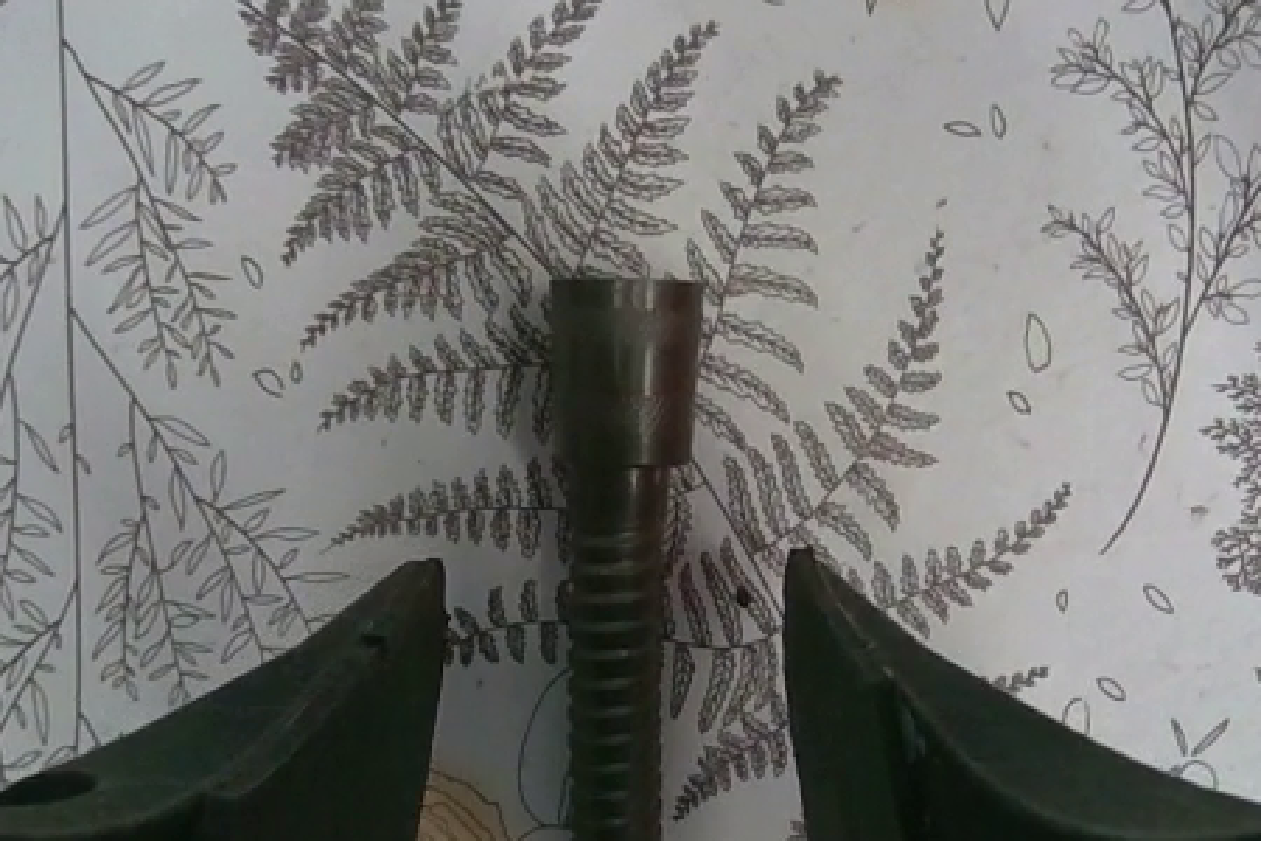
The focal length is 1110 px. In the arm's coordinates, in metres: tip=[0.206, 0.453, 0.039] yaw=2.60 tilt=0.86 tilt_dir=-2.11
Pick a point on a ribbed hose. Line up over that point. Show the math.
Ribbed hose: at (617, 508)
Going straight down, the gripper lands at: (613, 580)
Error right in the picture: about 0.001 m
Error up in the picture: about 0.010 m
Picture right, in the arm's axes = (cos(yaw), sin(yaw)) = (cos(2.60), sin(2.60)) = (-0.857, 0.516)
Picture up, in the arm's axes = (-sin(yaw), cos(yaw)) = (-0.516, -0.857)
Move = error right * picture right + error up * picture up = 0.001 * (-0.857, 0.516) + 0.010 * (-0.516, -0.857) = (-0.006, -0.008) m
Goal = tip + move = (0.206, 0.453) + (-0.006, -0.008) = (0.200, 0.445) m
Length of the move = sqrt((-0.006)^2 + (-0.008)^2) = 0.010 m
Already lined up (within 0.02 m)? 0.010 < 0.02, so yes
